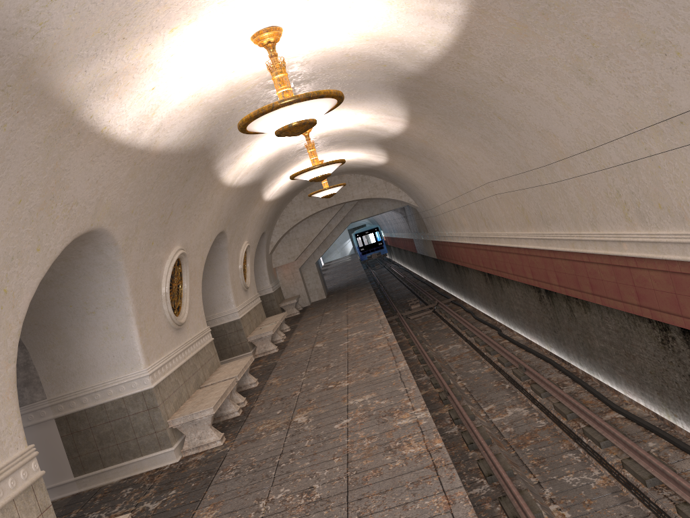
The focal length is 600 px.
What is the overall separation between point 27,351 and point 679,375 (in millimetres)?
7430

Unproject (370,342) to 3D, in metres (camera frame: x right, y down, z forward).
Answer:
(0.47, 1.56, 11.18)

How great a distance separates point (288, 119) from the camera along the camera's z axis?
5.19m

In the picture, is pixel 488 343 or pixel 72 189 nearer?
pixel 72 189

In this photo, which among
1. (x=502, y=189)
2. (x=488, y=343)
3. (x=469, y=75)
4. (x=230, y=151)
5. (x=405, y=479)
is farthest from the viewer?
(x=488, y=343)

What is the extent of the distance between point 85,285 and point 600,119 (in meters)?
5.78

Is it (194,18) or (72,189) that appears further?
(72,189)

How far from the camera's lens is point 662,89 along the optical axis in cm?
426

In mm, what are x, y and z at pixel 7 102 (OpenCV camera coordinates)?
(-2072, -956, 3663)

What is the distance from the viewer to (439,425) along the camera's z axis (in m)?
8.76

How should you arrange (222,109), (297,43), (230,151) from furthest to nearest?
(230,151), (222,109), (297,43)

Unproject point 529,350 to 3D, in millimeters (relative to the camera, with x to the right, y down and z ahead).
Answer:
(3367, 1662, 10878)

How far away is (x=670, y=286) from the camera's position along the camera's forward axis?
219 inches

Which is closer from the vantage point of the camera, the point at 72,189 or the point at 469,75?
the point at 72,189

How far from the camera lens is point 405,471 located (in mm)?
5068

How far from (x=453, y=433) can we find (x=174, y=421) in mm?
3763

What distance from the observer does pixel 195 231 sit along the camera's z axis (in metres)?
9.75

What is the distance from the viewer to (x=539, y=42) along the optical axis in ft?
16.1

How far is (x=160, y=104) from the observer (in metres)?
5.58

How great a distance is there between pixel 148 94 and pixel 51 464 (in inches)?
195

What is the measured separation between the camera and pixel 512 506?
5806 millimetres

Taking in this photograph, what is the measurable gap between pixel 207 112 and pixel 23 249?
9.01 feet

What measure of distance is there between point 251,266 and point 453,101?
975 centimetres
